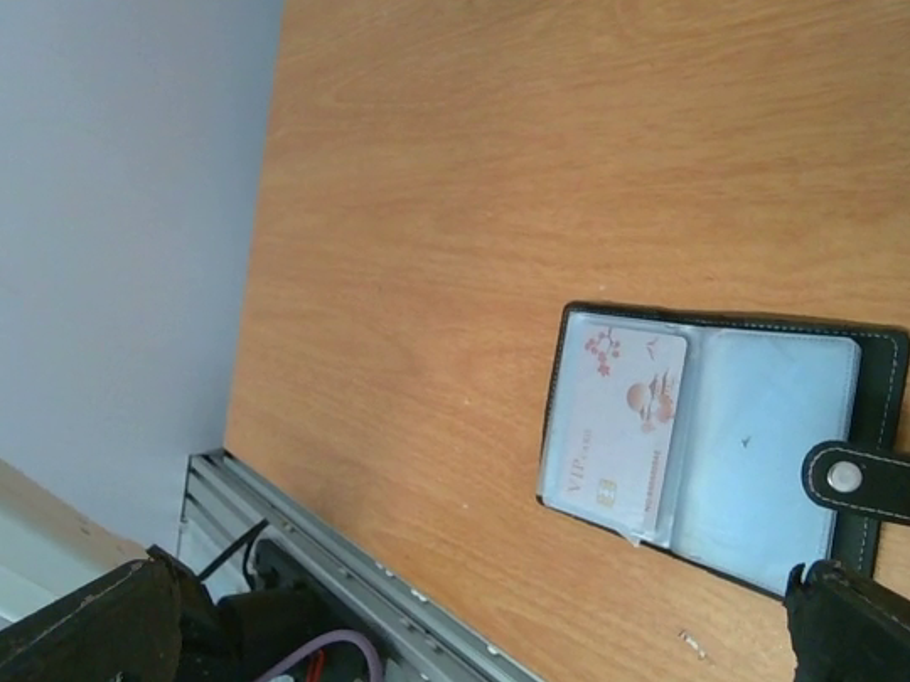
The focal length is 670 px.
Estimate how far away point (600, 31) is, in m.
0.34
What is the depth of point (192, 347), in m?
0.72
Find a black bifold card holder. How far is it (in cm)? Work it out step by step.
Position in the image: (720, 440)
Edges: (726, 575), (750, 317)
Size in the image = √((750 − 726)² + (575 − 317)²) = 259 px
Actual size ≈ 10.2 cm
Depth = focal length × actual size / size in the image = 670 × 10.2 / 259 = 26.4 cm
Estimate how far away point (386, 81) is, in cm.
48.9
